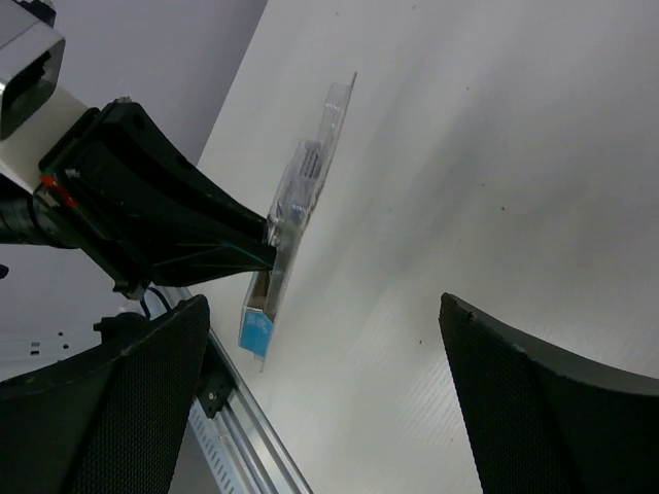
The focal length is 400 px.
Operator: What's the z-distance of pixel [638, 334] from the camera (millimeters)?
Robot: 258 millimetres.
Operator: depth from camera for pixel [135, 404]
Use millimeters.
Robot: 93 millimetres.
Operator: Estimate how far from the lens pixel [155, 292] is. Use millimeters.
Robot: 723 millimetres.
